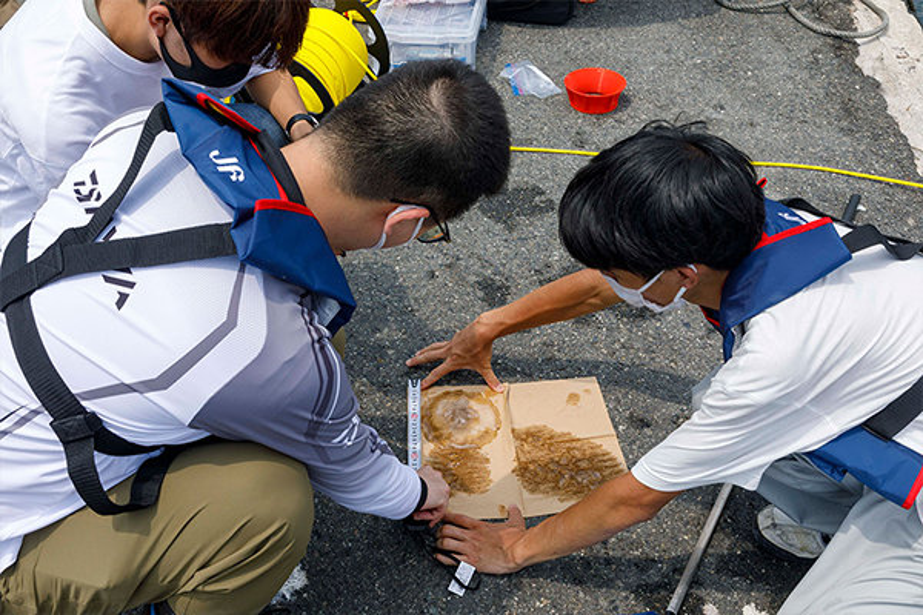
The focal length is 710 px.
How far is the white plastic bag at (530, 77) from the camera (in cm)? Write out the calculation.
Edge pixels: (506, 64), (546, 98)
True size ≈ 31.8 cm
Apparent size = √((546 - 506)² + (98 - 64)²) = 52 px
Distance = focal length · true size / apparent size = 710 · 31.8 / 52 = 434.2 cm
